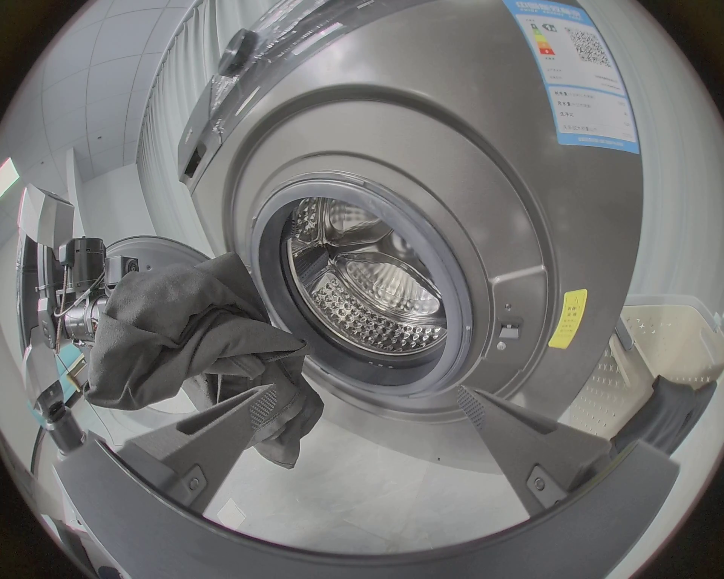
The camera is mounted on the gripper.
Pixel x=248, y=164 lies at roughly 7.4 inches from the camera.
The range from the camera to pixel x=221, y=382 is 6.2 inches.
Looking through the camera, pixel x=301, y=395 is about 8.8 inches away.
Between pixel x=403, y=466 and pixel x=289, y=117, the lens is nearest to pixel x=289, y=117.
